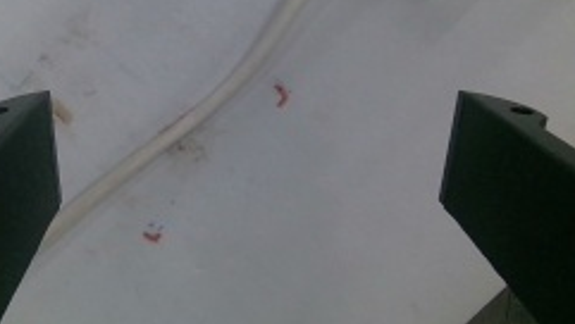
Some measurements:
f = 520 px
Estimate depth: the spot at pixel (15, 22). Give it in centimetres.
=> 23.9
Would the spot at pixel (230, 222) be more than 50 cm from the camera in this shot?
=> no
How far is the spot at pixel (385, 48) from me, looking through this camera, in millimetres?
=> 259
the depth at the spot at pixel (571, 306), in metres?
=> 0.084
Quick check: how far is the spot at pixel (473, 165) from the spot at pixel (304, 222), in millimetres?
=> 168
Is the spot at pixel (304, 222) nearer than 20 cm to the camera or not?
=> no
